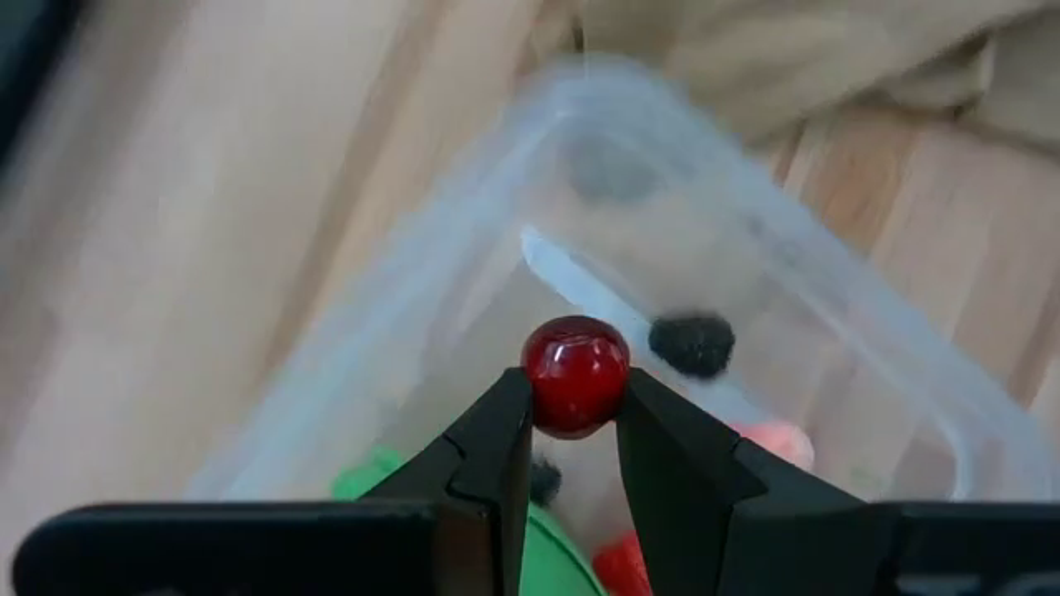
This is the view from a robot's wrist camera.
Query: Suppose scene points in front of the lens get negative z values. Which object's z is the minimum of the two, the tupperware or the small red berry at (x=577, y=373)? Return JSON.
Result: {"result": "the tupperware"}
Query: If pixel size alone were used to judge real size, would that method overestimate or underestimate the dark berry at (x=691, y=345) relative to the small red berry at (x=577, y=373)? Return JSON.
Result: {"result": "underestimate"}
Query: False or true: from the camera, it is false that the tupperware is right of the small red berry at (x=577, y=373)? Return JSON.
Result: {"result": "false"}
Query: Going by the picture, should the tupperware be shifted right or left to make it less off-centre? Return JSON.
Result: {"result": "left"}
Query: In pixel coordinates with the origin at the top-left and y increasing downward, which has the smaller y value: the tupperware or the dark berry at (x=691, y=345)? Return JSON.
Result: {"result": "the tupperware"}
